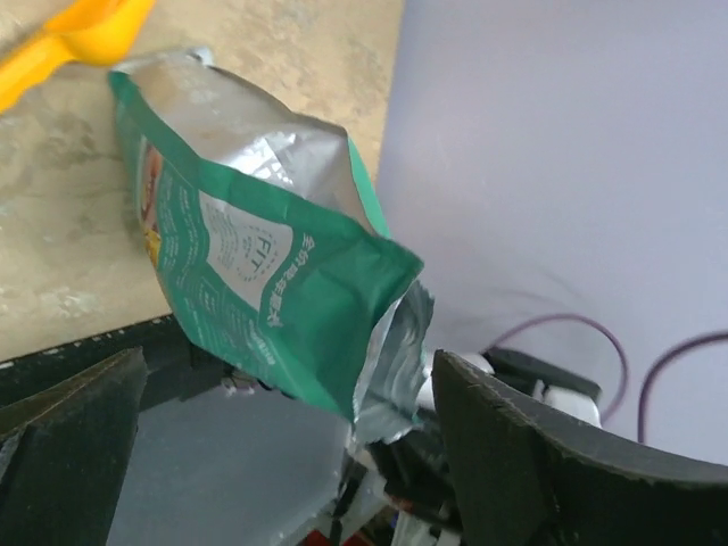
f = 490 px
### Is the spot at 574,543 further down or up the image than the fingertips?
In the image, the spot at 574,543 appears further down.

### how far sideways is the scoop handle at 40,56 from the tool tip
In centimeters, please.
Approximately 19.4 cm to the left.

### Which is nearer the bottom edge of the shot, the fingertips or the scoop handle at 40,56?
The fingertips are nearer the bottom of the shot than the scoop handle at 40,56.

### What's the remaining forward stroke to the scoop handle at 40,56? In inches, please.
Around 11.0 in forward.

